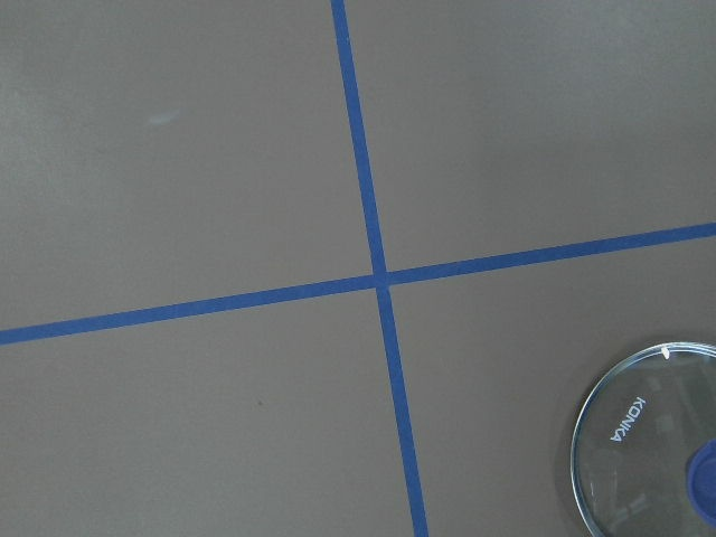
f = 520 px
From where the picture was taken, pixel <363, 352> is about 38.0 centimeters away.
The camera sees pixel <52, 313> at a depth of 37.5 centimeters.
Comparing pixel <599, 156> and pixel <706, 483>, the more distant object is pixel <599, 156>.
